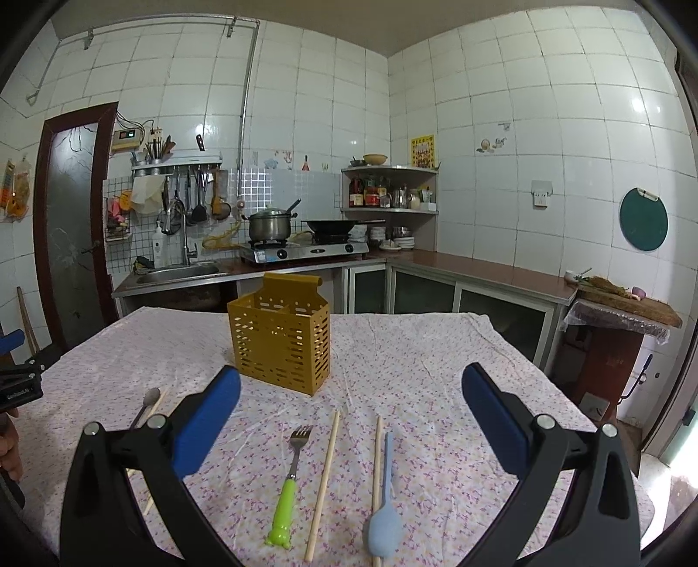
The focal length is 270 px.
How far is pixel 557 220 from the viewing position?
1219 mm

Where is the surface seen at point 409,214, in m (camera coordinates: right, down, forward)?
(0.506, -0.608, 2.173)

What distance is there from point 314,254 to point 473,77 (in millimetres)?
1796

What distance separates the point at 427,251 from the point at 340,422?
6.141 ft

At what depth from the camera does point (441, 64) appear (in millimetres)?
1571

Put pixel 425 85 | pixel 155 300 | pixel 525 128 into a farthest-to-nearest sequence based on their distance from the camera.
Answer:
pixel 425 85 > pixel 525 128 > pixel 155 300

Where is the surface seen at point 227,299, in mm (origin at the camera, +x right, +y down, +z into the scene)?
(-619, 67, 1263)

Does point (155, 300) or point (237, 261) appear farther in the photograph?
point (237, 261)

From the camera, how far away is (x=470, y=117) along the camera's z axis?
1539 mm

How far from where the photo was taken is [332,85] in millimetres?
1782

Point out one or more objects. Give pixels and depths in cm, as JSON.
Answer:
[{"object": "table", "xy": [415, 349], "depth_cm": 52.9}, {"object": "light blue spoon", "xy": [385, 510], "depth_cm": 18.7}, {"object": "pot", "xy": [268, 227], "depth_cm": 140.0}, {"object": "stove", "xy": [306, 251], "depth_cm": 142.8}, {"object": "yellow utensil holder", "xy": [282, 338], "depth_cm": 38.4}, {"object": "green handle", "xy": [289, 484], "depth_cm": 21.7}]

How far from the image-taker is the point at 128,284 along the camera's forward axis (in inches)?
38.09

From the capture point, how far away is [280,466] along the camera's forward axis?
0.250 m

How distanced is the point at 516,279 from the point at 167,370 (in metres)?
1.382

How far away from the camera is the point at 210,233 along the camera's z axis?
1.524 meters

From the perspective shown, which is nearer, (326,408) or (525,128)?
(326,408)

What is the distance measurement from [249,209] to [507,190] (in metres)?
1.721

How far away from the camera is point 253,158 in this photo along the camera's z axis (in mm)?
1603
